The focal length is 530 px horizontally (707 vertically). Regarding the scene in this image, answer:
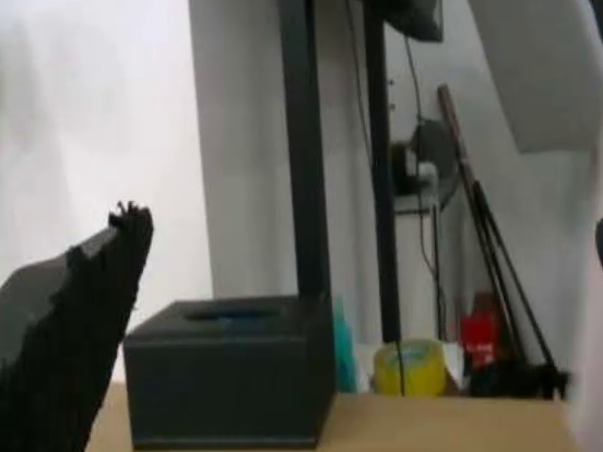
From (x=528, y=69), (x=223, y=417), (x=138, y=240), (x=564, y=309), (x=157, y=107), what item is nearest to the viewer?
(x=138, y=240)

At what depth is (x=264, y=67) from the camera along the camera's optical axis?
861mm

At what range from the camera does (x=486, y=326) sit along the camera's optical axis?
8.421ft

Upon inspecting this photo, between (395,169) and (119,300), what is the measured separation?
187.4 cm

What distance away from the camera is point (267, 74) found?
2.840ft

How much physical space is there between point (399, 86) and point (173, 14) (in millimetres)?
2104

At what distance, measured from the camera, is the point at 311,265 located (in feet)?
2.60

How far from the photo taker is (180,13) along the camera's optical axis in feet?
2.29

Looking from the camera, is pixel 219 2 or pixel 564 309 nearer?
pixel 219 2

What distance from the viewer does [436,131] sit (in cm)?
243.3

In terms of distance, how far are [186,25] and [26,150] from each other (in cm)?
29.9

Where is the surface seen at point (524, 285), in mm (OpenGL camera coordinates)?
(1152, -230, -2675)

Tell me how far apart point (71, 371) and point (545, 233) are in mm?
2826

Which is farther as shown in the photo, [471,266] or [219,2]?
[471,266]

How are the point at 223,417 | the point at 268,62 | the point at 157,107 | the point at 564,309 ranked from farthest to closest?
1. the point at 564,309
2. the point at 268,62
3. the point at 157,107
4. the point at 223,417

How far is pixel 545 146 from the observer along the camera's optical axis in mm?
1699

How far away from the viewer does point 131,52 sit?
0.73m

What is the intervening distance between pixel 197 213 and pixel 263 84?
0.728ft

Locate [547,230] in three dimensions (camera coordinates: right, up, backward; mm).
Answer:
(1242, -19, -2610)

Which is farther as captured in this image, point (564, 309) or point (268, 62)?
point (564, 309)

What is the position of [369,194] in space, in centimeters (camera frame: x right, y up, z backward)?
(17.4, 5.8, -133.1)

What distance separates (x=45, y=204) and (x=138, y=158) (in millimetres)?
171

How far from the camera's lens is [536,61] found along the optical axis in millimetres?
1547
